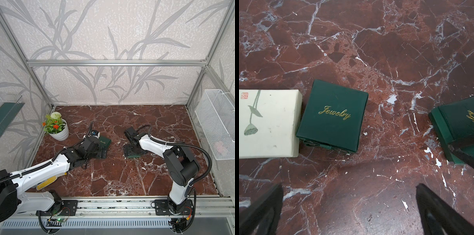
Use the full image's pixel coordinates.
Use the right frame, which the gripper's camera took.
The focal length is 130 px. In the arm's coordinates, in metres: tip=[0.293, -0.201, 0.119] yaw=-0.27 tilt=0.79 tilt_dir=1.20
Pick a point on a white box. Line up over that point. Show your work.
White box: at (261, 124)
Spot straight below the gripper: (343, 177)
Error right in the image ≈ -0.111 m
Error up in the image ≈ 0.064 m
Image right, in the arm's axes = (cos(yaw), sin(yaw)) = (cos(-0.27), sin(-0.27)) = (0.964, -0.267)
Image up, in the arm's axes = (-sin(yaw), cos(yaw)) = (0.267, 0.964)
Move = error right × image right + error up × image up = -0.111 × (0.964, -0.267) + 0.064 × (0.267, 0.964) = (-0.090, 0.091) m
New position = tip + move = (0.293, -0.201) + (-0.090, 0.091) = (0.203, -0.110) m
Distance to move = √((-0.090)² + 0.091²) = 0.128 m
Lined up already (within 0.02 m)? 0.128 ≥ 0.02, so no
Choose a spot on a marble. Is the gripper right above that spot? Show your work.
Marble: at (387, 51)
Spot straight below the gripper: (343, 177)
Error right in the image ≈ 0.085 m
Error up in the image ≈ 0.221 m
Image right, in the arm's axes = (cos(yaw), sin(yaw)) = (cos(-0.27), sin(-0.27)) = (0.964, -0.267)
Image up, in the arm's axes = (-sin(yaw), cos(yaw)) = (0.267, 0.964)
Move = error right × image right + error up × image up = 0.085 × (0.964, -0.267) + 0.221 × (0.267, 0.964) = (0.141, 0.190) m
New position = tip + move = (0.293, -0.201) + (0.141, 0.190) = (0.434, -0.011) m
Distance to move = √(0.141² + 0.190²) = 0.237 m
Lined up (within 0.02 m)? 0.237 ≥ 0.02, so no
